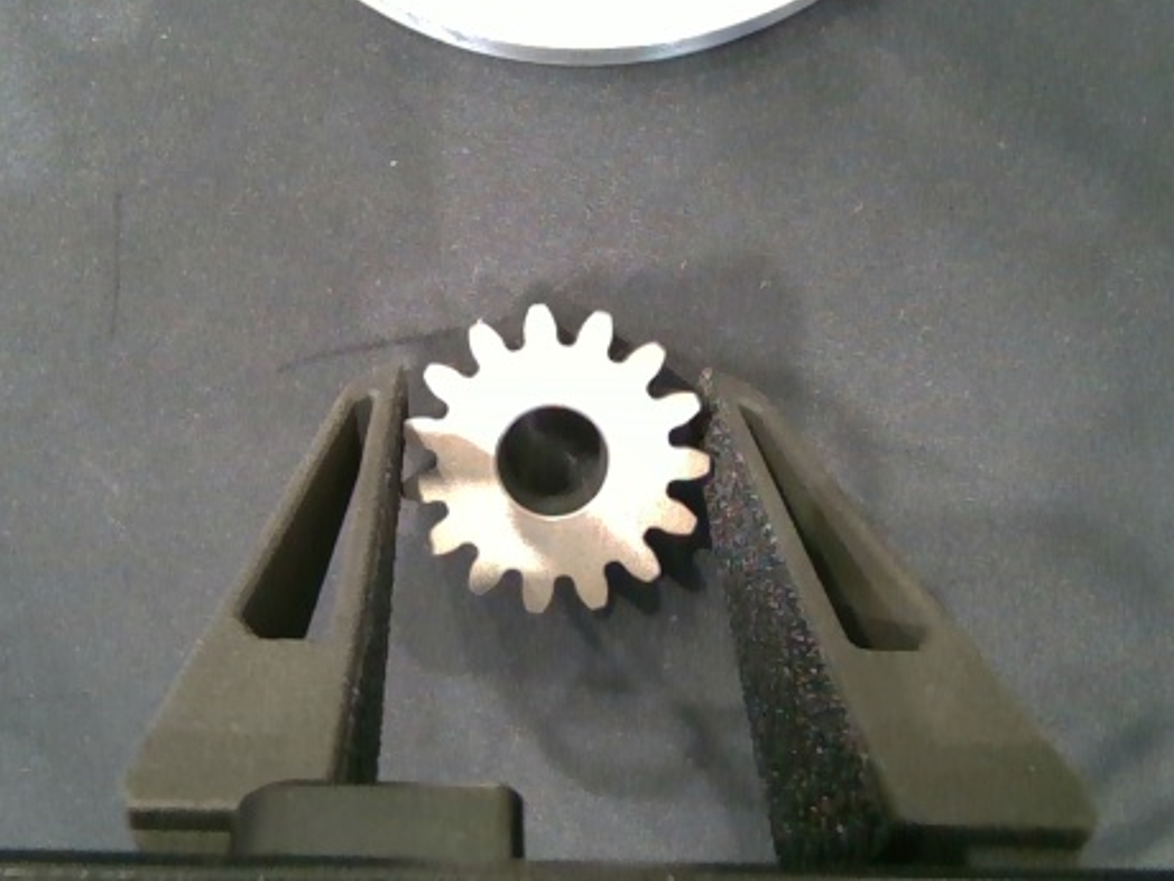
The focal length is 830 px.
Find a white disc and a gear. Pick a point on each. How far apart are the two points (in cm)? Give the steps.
White disc: at (527, 11), depth ≈ 12.2 cm
Gear: at (562, 460), depth ≈ 12.6 cm
Difference across the image ≈ 6.7 cm
Depth difference = 12.6 − 12.2 = 0.4 cm
Total distance = √(difference across the image² + depth difference²) = √(6.7² + 0.4²) = 6.7 cm
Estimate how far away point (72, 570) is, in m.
0.143
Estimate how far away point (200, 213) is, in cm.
13.6
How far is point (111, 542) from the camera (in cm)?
14.2
